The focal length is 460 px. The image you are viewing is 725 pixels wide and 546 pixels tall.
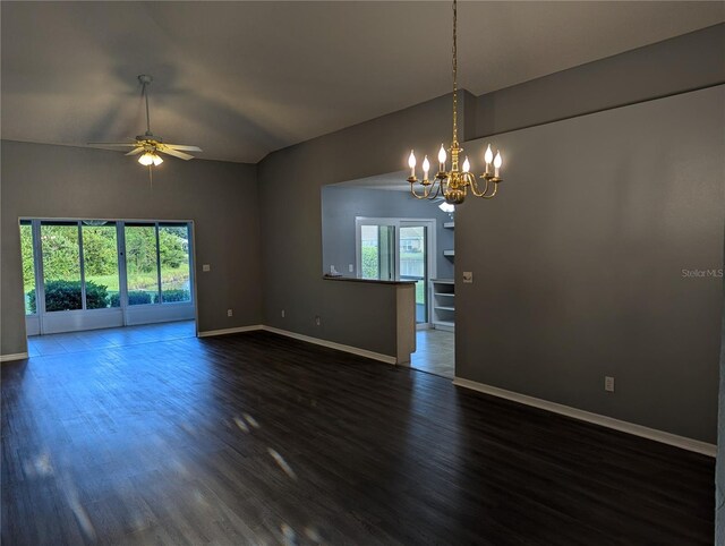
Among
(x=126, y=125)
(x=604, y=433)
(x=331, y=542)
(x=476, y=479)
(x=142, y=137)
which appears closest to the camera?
(x=331, y=542)

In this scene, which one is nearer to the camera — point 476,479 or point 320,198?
point 476,479

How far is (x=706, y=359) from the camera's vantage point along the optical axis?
11.1ft

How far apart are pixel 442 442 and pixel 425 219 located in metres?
5.87

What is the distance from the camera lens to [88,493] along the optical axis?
2930 millimetres

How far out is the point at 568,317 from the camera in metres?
4.16

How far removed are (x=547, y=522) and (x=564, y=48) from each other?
12.2 ft

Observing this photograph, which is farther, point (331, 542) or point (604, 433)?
point (604, 433)

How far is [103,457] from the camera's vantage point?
3.44m

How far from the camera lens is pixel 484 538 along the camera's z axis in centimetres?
242

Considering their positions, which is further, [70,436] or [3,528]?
[70,436]

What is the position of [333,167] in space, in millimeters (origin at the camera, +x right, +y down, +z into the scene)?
(-430, -1577, 6828)

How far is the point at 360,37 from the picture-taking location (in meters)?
4.31

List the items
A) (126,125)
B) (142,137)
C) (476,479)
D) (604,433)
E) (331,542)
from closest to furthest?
(331,542)
(476,479)
(604,433)
(142,137)
(126,125)

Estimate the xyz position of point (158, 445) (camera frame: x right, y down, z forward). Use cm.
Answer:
(-162, 137, 363)

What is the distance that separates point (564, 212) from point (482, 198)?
88 centimetres

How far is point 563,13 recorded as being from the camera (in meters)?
3.61

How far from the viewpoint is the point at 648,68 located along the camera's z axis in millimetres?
3781

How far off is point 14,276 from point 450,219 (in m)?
7.28

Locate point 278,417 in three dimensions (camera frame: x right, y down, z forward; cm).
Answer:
(-77, 132, 420)

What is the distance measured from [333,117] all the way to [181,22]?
8.02 ft

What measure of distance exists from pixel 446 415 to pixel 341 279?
3.12m

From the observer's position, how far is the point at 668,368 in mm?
3553
